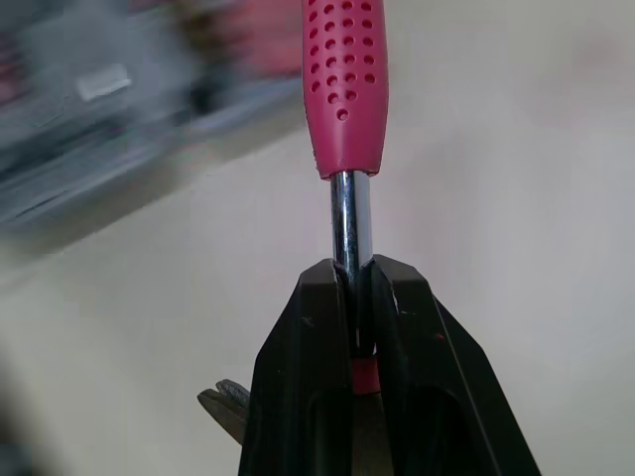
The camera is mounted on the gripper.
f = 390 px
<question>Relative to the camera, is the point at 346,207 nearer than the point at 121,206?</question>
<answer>Yes.</answer>
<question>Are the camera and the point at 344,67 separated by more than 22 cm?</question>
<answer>No.</answer>
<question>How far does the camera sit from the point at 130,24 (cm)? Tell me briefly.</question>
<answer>The point at 130,24 sits 21.8 cm from the camera.</answer>
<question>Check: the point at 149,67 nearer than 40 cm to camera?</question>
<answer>Yes.</answer>
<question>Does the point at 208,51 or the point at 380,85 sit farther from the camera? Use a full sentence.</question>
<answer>Of the point at 208,51 and the point at 380,85, the camera is farther from the point at 208,51.</answer>
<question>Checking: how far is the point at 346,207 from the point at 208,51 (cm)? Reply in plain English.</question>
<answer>Straight-line distance, the point at 346,207 to the point at 208,51: 17.0 cm.</answer>
